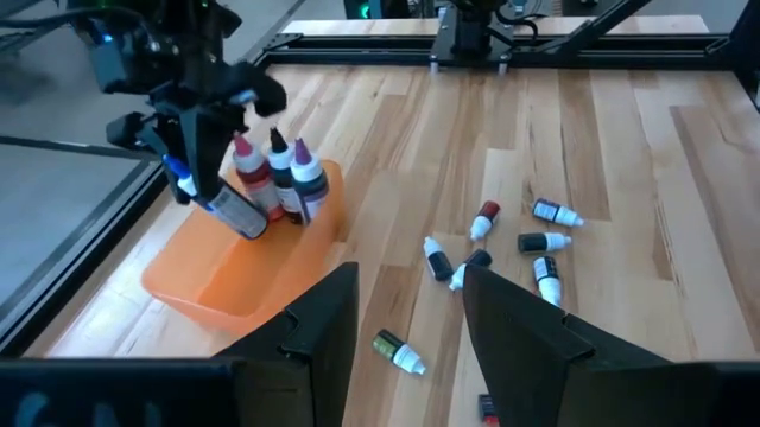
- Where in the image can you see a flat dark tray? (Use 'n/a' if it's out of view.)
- n/a
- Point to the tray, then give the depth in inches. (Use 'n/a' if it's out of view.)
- (227, 279), 15.8 in
